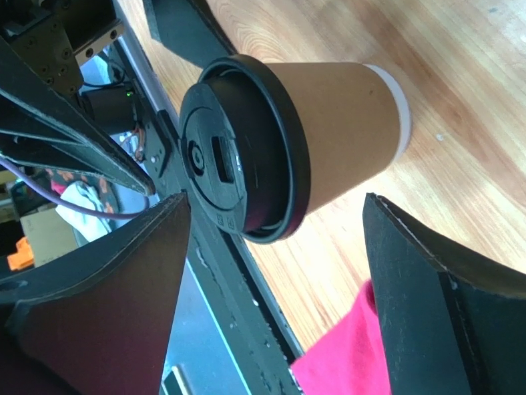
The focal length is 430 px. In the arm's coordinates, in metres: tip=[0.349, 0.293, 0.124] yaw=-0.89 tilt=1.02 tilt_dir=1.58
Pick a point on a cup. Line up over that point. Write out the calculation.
Cup: at (298, 126)
Going straight down, the gripper lands at: (452, 141)
Error right in the picture ~ -0.020 m
Error up in the picture ~ 0.018 m
Picture right, in the arm's axes = (cos(yaw), sin(yaw)) = (cos(-0.89), sin(-0.89)) = (0.629, -0.777)
Picture up, in the arm's axes = (-sin(yaw), cos(yaw)) = (0.777, 0.629)
Move = error right * picture right + error up * picture up = -0.020 * (0.629, -0.777) + 0.018 * (0.777, 0.629) = (0.001, 0.027) m
Target = tip + move = (0.349, 0.293) + (0.001, 0.027) = (0.350, 0.320) m
Length of the move = sqrt(0.001**2 + 0.027**2) = 0.027 m
Lined up already (within 0.02 m)? 0.027 >= 0.02, so no
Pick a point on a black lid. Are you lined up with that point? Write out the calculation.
Black lid: at (244, 148)
Going straight down, the gripper lands at: (452, 141)
Error right in the picture ~ -0.028 m
Error up in the picture ~ 0.011 m
Picture right, in the arm's axes = (cos(yaw), sin(yaw)) = (cos(-0.89), sin(-0.89)) = (0.629, -0.777)
Picture up, in the arm's axes = (-sin(yaw), cos(yaw)) = (0.777, 0.629)
Move = error right * picture right + error up * picture up = -0.028 * (0.629, -0.777) + 0.011 * (0.777, 0.629) = (-0.009, 0.029) m
Target = tip + move = (0.349, 0.293) + (-0.009, 0.029) = (0.340, 0.322) m
Length of the move = sqrt((-0.009)**2 + 0.029**2) = 0.030 m
Lined up (within 0.02 m)? 0.030 >= 0.02, so no
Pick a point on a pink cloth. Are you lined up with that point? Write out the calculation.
Pink cloth: at (339, 369)
Going straight down, the gripper lands at: (452, 141)
Error right in the picture ~ -0.056 m
Error up in the picture ~ -0.180 m
Picture right, in the arm's axes = (cos(yaw), sin(yaw)) = (cos(-0.89), sin(-0.89)) = (0.629, -0.777)
Picture up, in the arm's axes = (-sin(yaw), cos(yaw)) = (0.777, 0.629)
Move = error right * picture right + error up * picture up = -0.056 * (0.629, -0.777) + (-0.180) * (0.777, 0.629) = (-0.175, -0.070) m
Target = tip + move = (0.349, 0.293) + (-0.175, -0.070) = (0.174, 0.223) m
Length of the move = sqrt((-0.175)**2 + (-0.070)**2) = 0.188 m
Lined up (within 0.02 m)? 0.188 >= 0.02, so no
